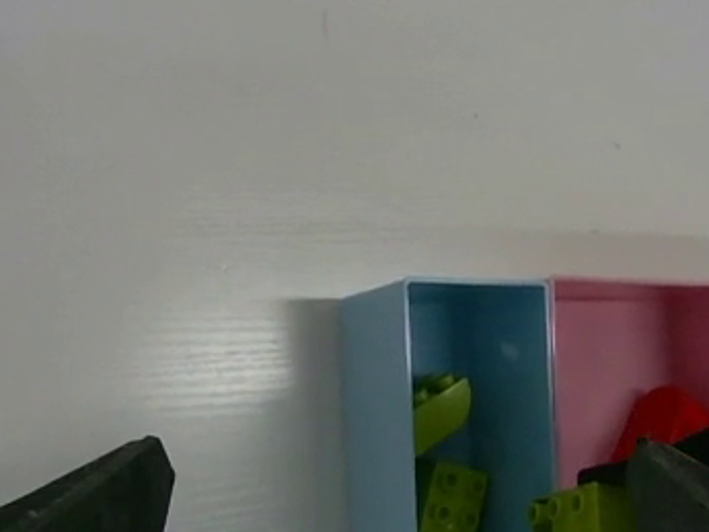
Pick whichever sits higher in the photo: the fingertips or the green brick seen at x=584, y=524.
The fingertips
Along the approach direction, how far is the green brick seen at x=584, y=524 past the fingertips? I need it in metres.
0.068 m
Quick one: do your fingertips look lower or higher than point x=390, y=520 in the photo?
Higher
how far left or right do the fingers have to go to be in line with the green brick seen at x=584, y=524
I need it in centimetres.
Right 6.7 cm
